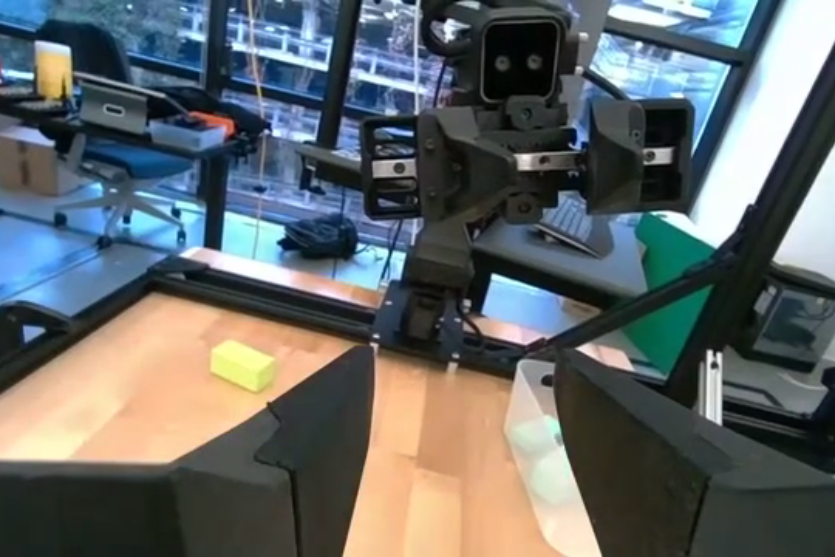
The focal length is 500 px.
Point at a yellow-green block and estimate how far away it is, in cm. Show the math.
Pixel: (246, 365)
Edge pixels: (213, 353), (272, 378)
Apparent span = sqrt((272 - 213)**2 + (378 - 353)**2) = 64 px
Real span ~ 6.9 cm
Distance from the camera = focal length * real span / apparent span = 500 * 6.9 / 64 = 53.9 cm
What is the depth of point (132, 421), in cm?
45.6
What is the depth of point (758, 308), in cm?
310.1
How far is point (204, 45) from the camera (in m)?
3.20
